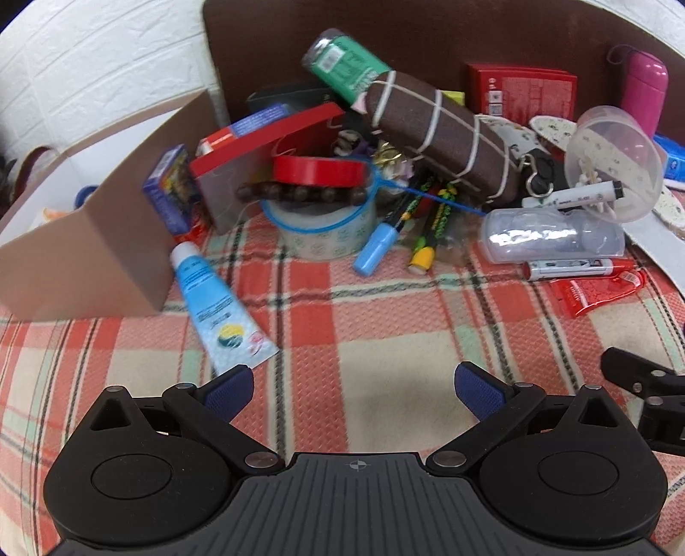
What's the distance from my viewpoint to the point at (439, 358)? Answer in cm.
Roughly 20.3 centimeters.
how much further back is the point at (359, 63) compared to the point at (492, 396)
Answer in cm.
Roughly 15.3 centimeters.
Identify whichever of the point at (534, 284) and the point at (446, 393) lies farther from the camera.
The point at (534, 284).
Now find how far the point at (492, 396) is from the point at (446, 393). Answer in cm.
Roughly 9.3 centimeters.
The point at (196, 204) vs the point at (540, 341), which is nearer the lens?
The point at (540, 341).
